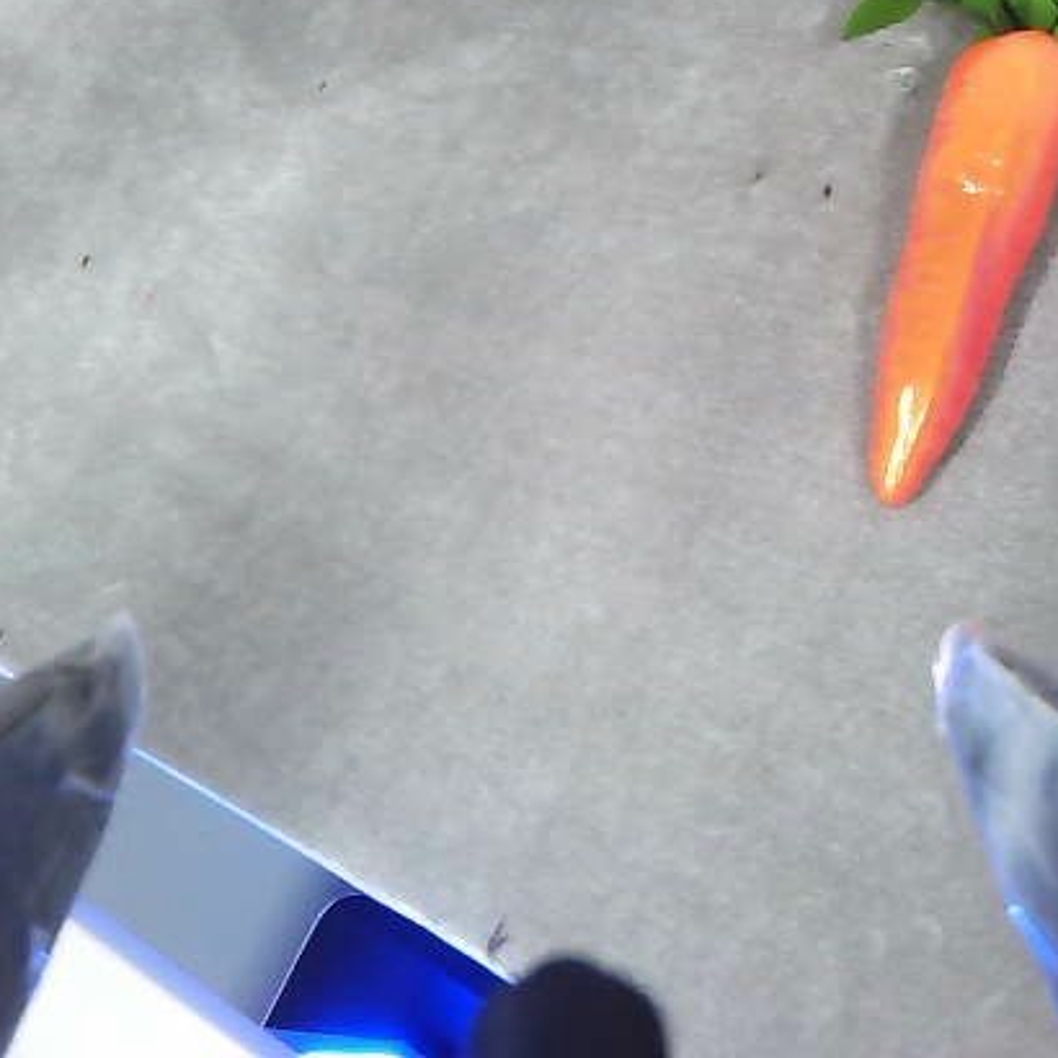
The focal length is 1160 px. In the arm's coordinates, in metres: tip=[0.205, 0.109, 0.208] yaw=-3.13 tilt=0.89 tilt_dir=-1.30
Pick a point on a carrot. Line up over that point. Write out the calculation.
Carrot: pixel (966, 259)
Where the gripper would land: (773, 873)
Offset right in the image: about 0.070 m
Offset up in the image: about 0.152 m
Image right, in the arm's axes = (cos(yaw), sin(yaw)) = (cos(-3.13), sin(-3.13)) = (-1.000, -0.012)
Image up, in the arm's axes = (-sin(yaw), cos(yaw)) = (0.012, -1.000)
Move = offset right * image right + offset up * image up = 0.070 * (-1.000, -0.012) + 0.152 * (0.012, -1.000) = (-0.068, -0.153) m
Target = tip + move = (0.205, 0.109) + (-0.068, -0.153) = (0.137, -0.044) m
Length of the move = sqrt((-0.068)^2 + (-0.153)^2) = 0.167 m
Lined up before the move (within 0.02 m)? 0.167 >= 0.02, so no
